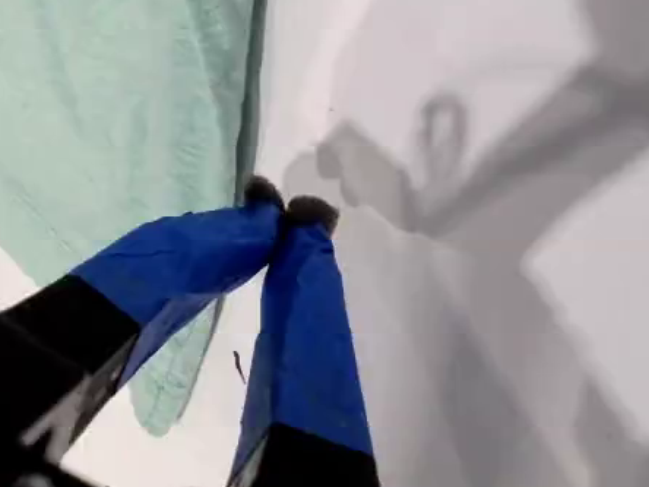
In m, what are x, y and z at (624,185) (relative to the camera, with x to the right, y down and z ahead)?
(0.050, -0.010, 0.127)

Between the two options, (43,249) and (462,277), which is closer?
(462,277)

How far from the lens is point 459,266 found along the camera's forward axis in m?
0.152

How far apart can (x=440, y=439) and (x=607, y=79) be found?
86 mm

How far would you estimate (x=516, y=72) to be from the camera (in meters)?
0.134

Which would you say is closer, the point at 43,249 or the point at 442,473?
the point at 442,473

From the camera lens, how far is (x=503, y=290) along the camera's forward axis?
0.482 ft

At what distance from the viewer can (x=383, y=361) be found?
17.2 cm

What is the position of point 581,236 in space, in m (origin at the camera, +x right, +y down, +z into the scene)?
(0.046, -0.001, 0.134)

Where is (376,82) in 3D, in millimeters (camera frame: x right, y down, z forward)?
(11, -33, 153)

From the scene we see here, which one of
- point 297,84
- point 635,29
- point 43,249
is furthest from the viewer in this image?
point 43,249

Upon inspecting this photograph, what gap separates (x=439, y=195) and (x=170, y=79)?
80 mm

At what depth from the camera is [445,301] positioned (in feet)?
0.513

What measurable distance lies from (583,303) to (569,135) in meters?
0.031

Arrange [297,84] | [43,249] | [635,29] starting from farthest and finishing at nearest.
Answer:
[43,249], [297,84], [635,29]

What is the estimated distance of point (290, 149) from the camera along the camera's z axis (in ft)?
0.569

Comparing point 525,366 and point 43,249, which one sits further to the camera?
point 43,249

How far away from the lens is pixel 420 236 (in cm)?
15.6

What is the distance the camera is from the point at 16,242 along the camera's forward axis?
275mm

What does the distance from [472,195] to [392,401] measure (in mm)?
57

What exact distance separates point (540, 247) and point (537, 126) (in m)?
0.023

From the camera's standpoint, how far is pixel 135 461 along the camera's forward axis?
260 millimetres
